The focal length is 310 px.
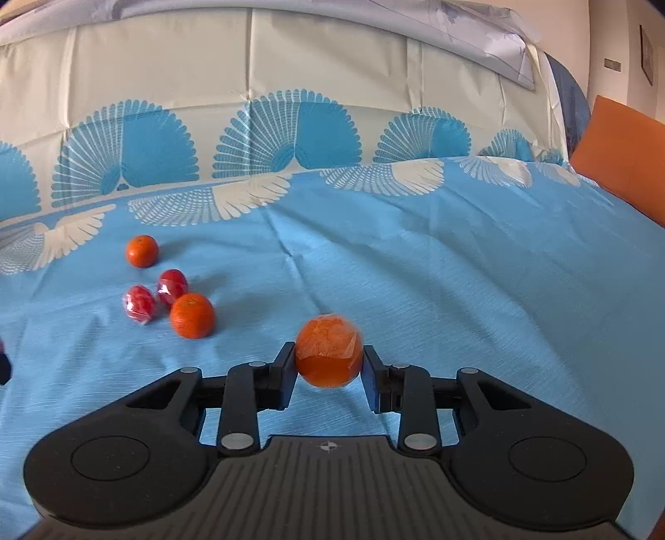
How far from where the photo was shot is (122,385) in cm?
17.9

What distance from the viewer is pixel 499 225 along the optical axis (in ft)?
1.326

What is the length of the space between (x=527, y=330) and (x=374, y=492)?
24.1 centimetres

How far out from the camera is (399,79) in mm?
522

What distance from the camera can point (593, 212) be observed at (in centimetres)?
49.5

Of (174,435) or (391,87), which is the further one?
(391,87)

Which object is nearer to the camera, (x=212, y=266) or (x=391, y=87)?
(x=212, y=266)

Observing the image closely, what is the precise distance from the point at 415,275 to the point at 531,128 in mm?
791

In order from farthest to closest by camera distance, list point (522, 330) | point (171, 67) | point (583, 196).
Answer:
point (583, 196)
point (171, 67)
point (522, 330)

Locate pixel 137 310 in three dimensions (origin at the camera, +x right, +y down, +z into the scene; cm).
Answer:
(-16.1, 2.6, 22.4)

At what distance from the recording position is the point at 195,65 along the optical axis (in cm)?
38.2

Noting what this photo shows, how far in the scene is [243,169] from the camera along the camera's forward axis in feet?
1.604

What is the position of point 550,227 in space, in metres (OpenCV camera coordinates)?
(0.362, -0.085, 0.415)

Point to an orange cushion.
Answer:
[624,154]

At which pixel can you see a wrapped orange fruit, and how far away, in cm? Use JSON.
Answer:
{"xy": [328, 350], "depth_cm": 12.5}

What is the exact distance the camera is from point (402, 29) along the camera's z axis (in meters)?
0.461

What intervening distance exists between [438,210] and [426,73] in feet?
1.179

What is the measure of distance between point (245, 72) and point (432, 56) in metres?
0.402

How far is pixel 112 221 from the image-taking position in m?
0.377
